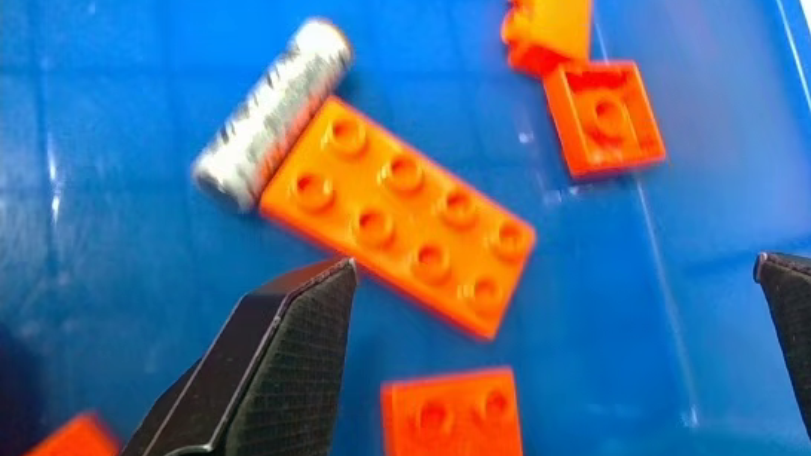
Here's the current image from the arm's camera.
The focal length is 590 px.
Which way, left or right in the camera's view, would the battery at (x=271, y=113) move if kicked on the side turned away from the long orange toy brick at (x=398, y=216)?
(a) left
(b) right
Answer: (b)
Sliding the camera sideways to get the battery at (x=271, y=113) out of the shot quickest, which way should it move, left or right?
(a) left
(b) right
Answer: (b)
